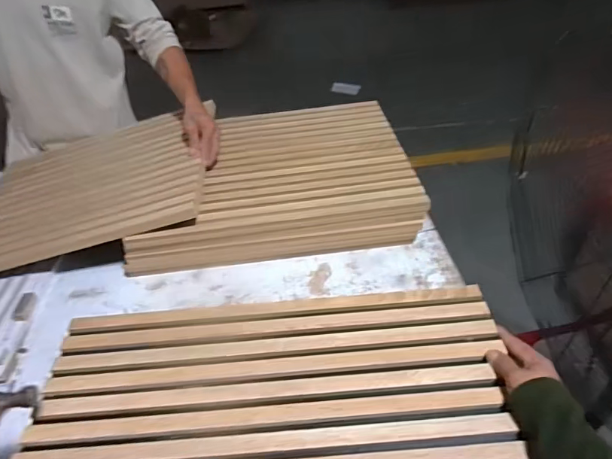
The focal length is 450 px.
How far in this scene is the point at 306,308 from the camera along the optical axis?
63.2 cm

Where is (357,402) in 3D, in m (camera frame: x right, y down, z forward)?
(0.060, 0.203, 0.523)

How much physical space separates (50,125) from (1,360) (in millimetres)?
655

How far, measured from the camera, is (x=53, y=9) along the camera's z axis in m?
0.999

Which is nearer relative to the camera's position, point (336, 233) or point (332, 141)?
point (336, 233)

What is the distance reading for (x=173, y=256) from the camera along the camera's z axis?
0.871 metres

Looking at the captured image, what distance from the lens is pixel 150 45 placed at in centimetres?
105.1

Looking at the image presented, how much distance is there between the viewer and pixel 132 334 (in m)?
0.622

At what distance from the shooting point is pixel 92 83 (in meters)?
1.121

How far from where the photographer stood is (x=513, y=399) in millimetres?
493

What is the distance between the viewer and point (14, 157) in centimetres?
123.4

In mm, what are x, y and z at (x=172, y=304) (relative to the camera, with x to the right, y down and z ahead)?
(-252, 141, 846)

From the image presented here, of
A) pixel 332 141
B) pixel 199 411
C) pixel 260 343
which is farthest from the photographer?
pixel 332 141

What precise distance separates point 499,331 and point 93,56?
107.3 cm

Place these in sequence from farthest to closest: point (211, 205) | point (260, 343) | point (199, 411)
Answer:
point (211, 205)
point (260, 343)
point (199, 411)

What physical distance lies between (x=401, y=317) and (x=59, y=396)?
0.441 m

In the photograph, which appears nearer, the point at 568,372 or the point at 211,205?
the point at 211,205

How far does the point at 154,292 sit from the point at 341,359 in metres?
0.454

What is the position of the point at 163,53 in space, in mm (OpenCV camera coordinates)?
(-330, -409, 1036)

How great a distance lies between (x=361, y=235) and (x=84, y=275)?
22.24 inches

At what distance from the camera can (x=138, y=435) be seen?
0.512 m

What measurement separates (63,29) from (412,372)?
1058 mm
